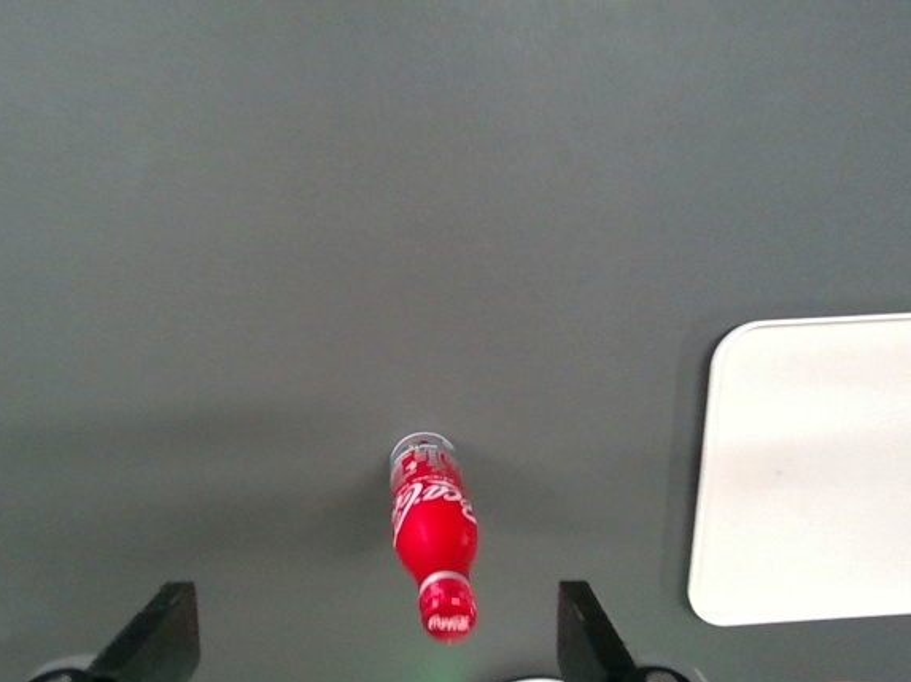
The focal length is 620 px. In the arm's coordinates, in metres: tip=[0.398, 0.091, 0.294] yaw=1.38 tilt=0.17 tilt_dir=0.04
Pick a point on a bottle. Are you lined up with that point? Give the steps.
Bottle: at (434, 542)
Spot straight below the gripper: (380, 337)
Error right in the image ≈ 0.029 m
Error up in the image ≈ -0.085 m
Image right, in the arm's axes = (cos(yaw), sin(yaw)) = (cos(1.38), sin(1.38)) = (0.190, 0.982)
Image up, in the arm's axes = (-sin(yaw), cos(yaw)) = (-0.982, 0.190)
Move = error right × image right + error up × image up = 0.029 × (0.190, 0.982) + (-0.085) × (-0.982, 0.190) = (0.089, 0.012) m
New position = tip + move = (0.398, 0.091) + (0.089, 0.012) = (0.487, 0.103) m
Length of the move = √(0.089² + 0.012²) = 0.090 m
Lined up (within 0.02 m)? 0.090 ≥ 0.02, so no
